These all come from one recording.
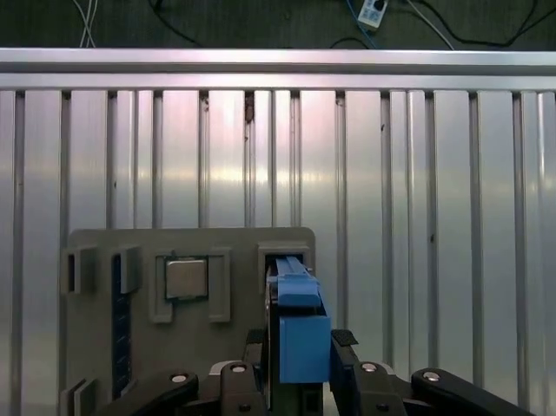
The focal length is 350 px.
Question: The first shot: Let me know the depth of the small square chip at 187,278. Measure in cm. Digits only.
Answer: 27.9

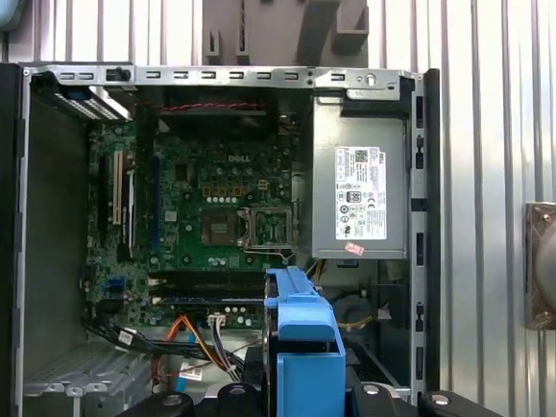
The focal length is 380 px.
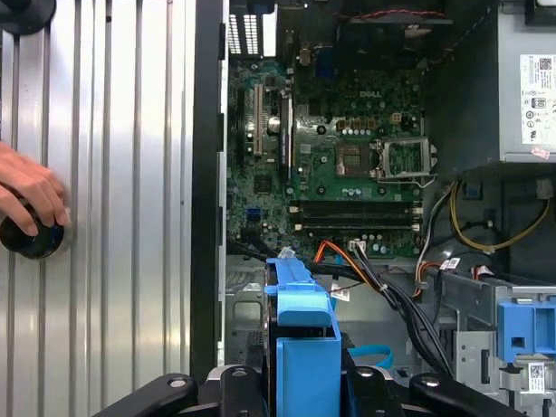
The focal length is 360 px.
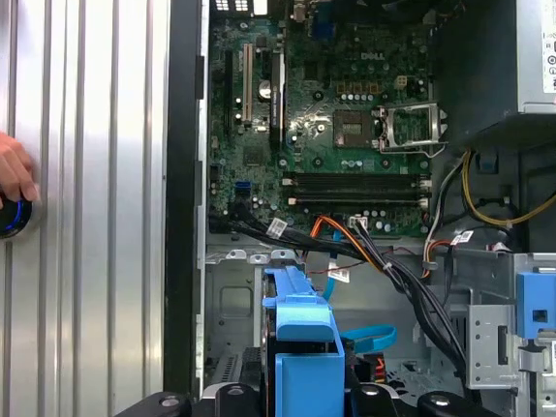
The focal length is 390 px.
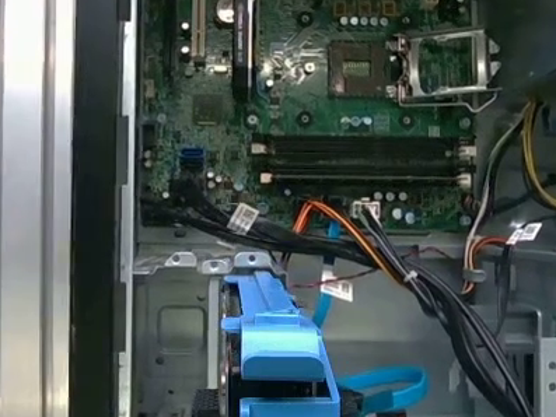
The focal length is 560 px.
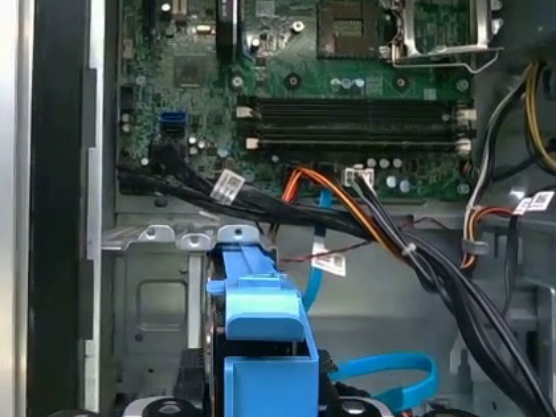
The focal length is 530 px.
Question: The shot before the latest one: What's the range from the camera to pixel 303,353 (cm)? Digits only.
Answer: 12.0

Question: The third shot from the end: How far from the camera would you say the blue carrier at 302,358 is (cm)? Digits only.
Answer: 11.4

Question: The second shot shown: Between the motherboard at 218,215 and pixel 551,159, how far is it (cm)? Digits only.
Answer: 42.9

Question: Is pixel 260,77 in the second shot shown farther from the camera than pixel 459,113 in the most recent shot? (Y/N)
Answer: N

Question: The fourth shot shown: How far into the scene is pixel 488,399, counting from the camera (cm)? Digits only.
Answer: 30.3

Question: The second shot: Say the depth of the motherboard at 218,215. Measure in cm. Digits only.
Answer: 45.3

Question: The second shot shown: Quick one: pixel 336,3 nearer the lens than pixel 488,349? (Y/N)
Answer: Y

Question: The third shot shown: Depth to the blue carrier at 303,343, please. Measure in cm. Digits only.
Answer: 11.5

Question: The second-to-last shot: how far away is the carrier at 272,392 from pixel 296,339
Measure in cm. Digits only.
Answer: 1.3

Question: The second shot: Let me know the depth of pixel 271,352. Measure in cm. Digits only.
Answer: 11.8

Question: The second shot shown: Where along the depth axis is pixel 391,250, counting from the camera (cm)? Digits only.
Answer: 31.7

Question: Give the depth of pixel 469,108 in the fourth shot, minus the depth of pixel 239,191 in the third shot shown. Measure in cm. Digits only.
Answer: -7.8

